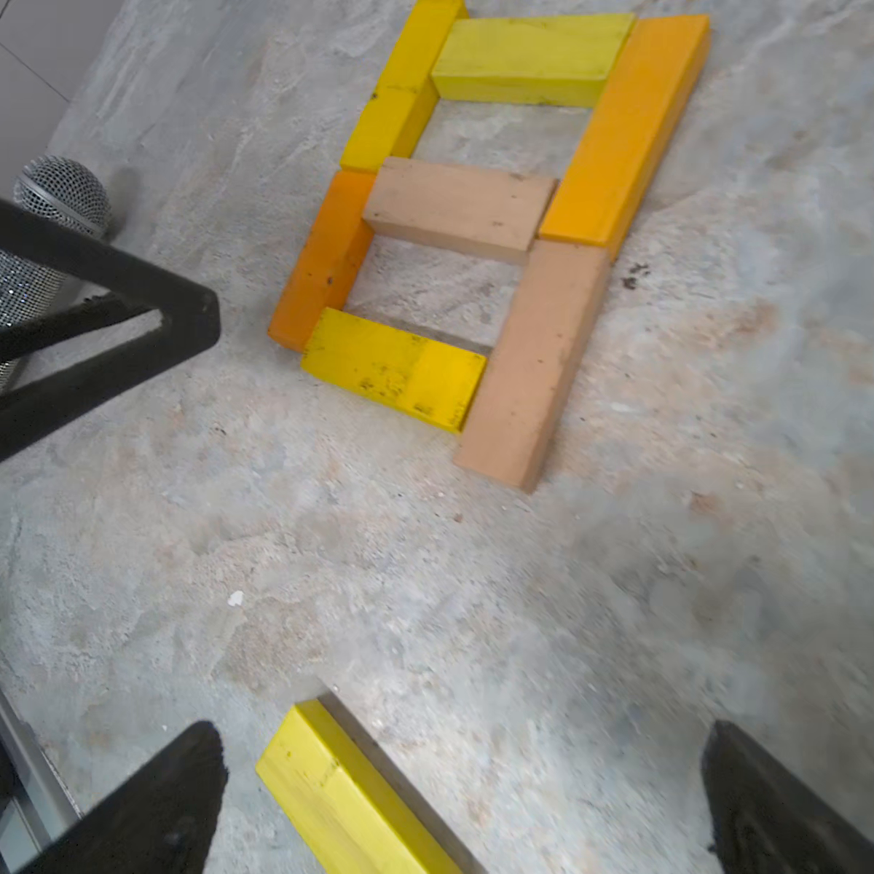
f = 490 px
Query: From the fingertips, how far forward (along the gripper axis) is the loose yellow block at (351, 802), in millimetres? A rough figure will do.
Result: approx. 44 millimeters
Query: How far apart sideways are the gripper tips and the loose yellow block at (351, 802), and in what direction, in millimetres? A rough figure will do.
Result: left by 38 millimeters
Query: For pointing straight at the loose yellow block at (351, 802), is the needed shift up or down in the camera frame?
Result: down
